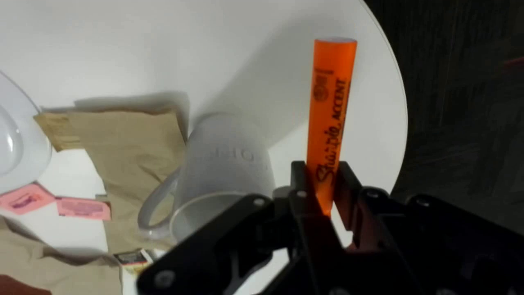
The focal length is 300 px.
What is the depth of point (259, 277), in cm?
54.5
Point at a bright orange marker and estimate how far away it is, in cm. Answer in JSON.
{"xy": [335, 49], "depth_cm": 12.6}
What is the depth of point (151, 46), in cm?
26.4
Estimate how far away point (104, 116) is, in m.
0.290
